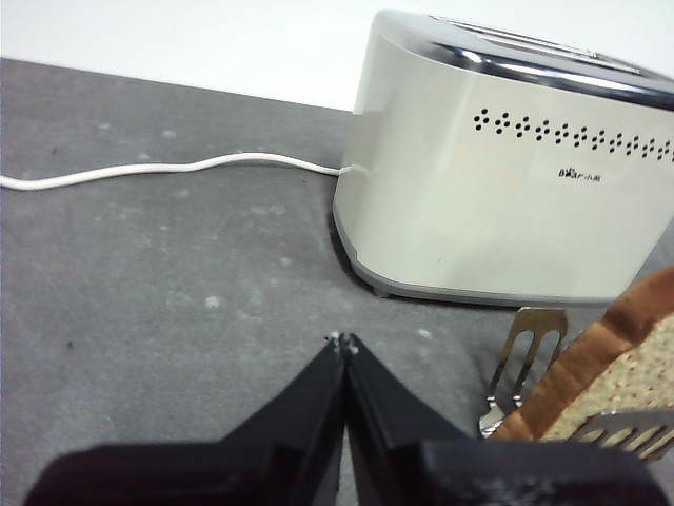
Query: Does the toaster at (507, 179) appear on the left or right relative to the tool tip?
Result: The side of the gripper that the toaster at (507, 179) is on is the right.
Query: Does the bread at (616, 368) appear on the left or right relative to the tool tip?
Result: The side of the gripper that the bread at (616, 368) is on is the right.
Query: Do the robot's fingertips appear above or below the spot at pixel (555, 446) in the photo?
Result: The robot's fingertips appear above the spot at pixel (555, 446) in the photo.
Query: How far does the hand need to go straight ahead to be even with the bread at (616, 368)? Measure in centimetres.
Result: The fingertips would come level with the bread at (616, 368) after a forward move of 5.0 cm.
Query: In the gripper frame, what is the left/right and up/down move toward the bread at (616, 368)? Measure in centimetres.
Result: The sideways and vertical offset from the gripper's axis to the bread at (616, 368) is 10.9 cm to the right and 3.9 cm down.
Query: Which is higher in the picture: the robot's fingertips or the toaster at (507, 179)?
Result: The toaster at (507, 179) is higher in the picture.
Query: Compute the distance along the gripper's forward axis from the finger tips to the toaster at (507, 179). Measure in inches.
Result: The approach-axis offset between the TCP and the toaster at (507, 179) is 7.3 in.
